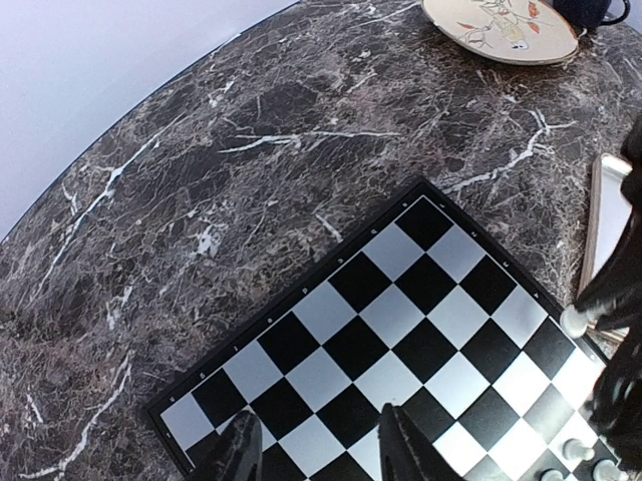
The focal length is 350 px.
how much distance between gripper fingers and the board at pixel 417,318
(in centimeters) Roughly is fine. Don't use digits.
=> fourteen centimetres
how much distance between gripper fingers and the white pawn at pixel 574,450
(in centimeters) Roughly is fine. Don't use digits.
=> nineteen centimetres
